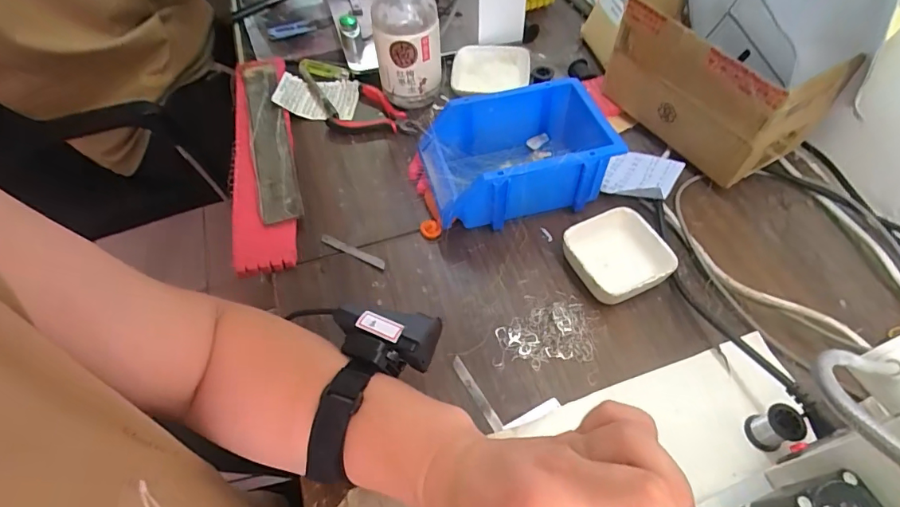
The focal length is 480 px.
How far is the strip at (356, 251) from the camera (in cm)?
47.8
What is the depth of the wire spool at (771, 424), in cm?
35.6
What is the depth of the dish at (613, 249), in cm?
45.2
